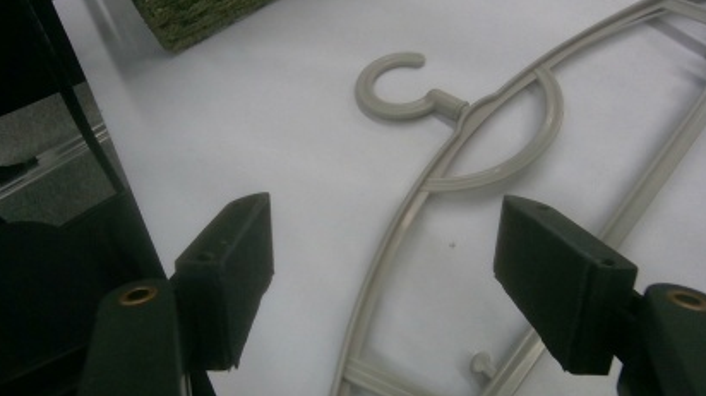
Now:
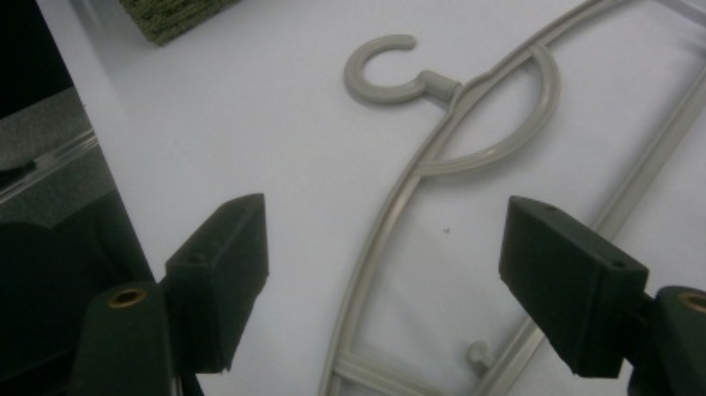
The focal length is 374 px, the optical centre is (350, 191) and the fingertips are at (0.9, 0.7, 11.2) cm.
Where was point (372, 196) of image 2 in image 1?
[381, 209]
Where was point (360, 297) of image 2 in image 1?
[370, 307]
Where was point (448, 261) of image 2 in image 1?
[453, 275]
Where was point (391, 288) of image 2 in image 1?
[399, 300]
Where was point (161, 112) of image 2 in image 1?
[176, 119]
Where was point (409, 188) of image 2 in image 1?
[417, 204]
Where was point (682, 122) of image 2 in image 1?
[680, 147]
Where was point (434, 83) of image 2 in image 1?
[442, 101]
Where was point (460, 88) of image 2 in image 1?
[467, 107]
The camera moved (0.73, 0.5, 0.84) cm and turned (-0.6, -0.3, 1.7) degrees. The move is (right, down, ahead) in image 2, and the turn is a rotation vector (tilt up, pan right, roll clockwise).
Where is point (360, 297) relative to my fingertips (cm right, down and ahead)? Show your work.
Same point in image 1: (370, 307)
Lens distortion: small
Corrected for the turn = (370, 307) rotated by (0.6, 0.3, -1.7) degrees = (375, 302)
Parallax in x = 375 − 360 = 15 px
Pixels from centre = 375 − 350 = 25 px
Depth = (focal length × move right − pixels from centre × move ahead) / parallax = (374 × 0.73 − 25 × 0.84) / 15 = (273.02 − 21) / 15 = 252.02 / 15 = 16.8 cm
Right of the camera = (x − centre x) × depth / focal length = (360 − 350) × 16.8 / 374 = 0.4 cm
Down from the camera = (y − centre y) × depth / focal length = (297 − 191) × 16.8 / 374 = 4.8 cm
Offset = (right, down, depth) − fingertips = (0.4, 4.8, 16.8) − (0.9, 0.7, 11.2) = (-0.5, 4.1, 5.6) cm
Would closing now pinch that exact spot? no
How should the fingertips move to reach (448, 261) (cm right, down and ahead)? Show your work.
Same point in image 1: (453, 275)
Lens distortion: small
Corrected for the turn = (453, 275) rotated by (0.6, 0.3, -1.7) degrees = (457, 268)
Parallax in x = 457 − 448 = 9 px, too small to triangulate
Estimated depth ≈ 18.2 cm
Right of the camera = (x − centre x) × depth / focal length = (448 − 350) × 18.2 / 374 = 4.8 cm
Down from the camera = (y − centre y) × depth / focal length = (261 − 191) × 18.2 / 374 = 3.4 cm
Offset = (right, down, depth) − fingertips = (4.8, 3.4, 18.2) − (0.9, 0.7, 11.2) = (3.9, 2.7, 7.0) cm
Would closing now pinch that exact spot? no
